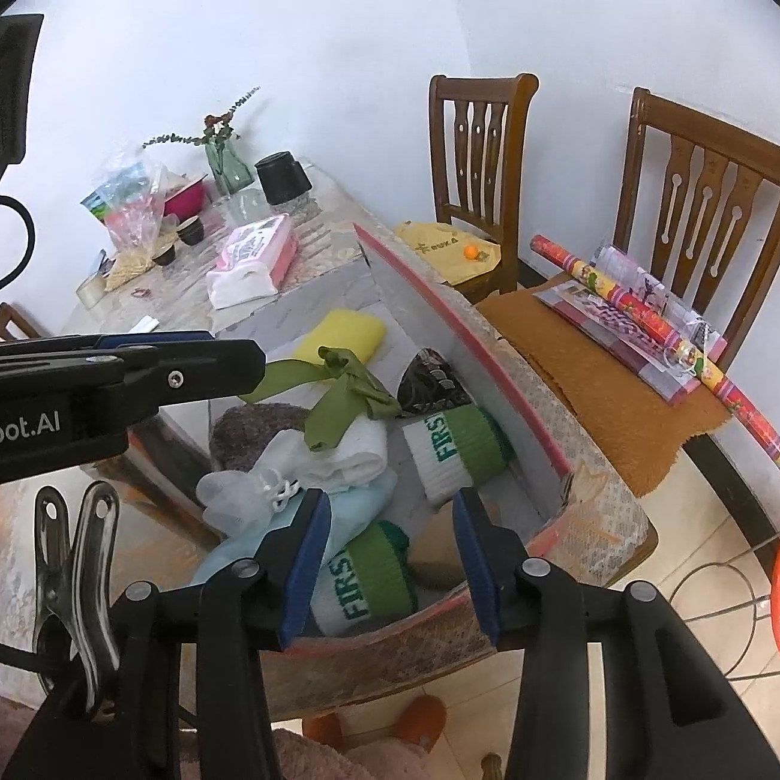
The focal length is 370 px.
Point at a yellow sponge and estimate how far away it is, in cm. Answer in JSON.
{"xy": [342, 333], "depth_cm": 29.8}
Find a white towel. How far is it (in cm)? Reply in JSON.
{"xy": [351, 453], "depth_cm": 18.8}
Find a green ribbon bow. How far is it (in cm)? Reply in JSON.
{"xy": [345, 390], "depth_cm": 23.1}
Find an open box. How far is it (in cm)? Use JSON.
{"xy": [453, 324], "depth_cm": 19.0}
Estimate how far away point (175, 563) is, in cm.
22.9
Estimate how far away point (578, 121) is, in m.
0.689
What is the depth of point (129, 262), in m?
0.672
